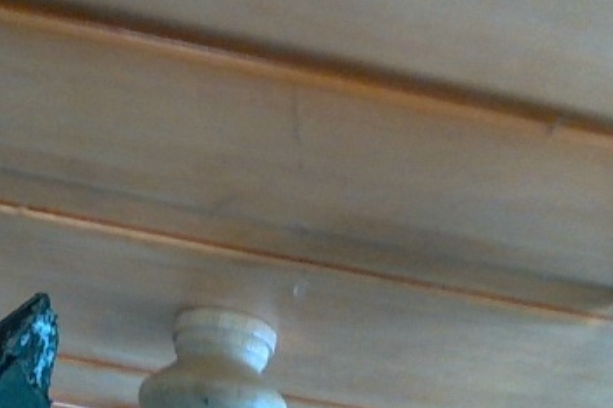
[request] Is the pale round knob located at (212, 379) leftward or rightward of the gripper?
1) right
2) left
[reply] 2) left
